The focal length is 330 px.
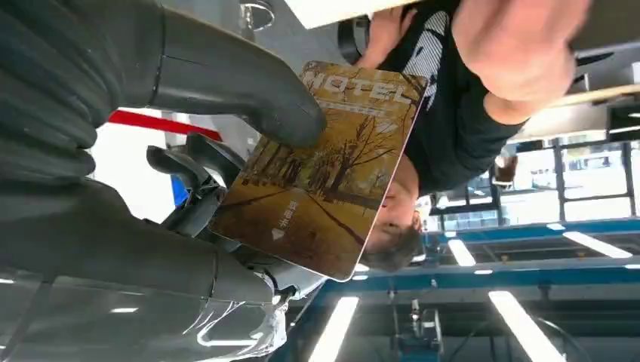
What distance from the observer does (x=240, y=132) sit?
1389 millimetres

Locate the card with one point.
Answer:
(325, 167)
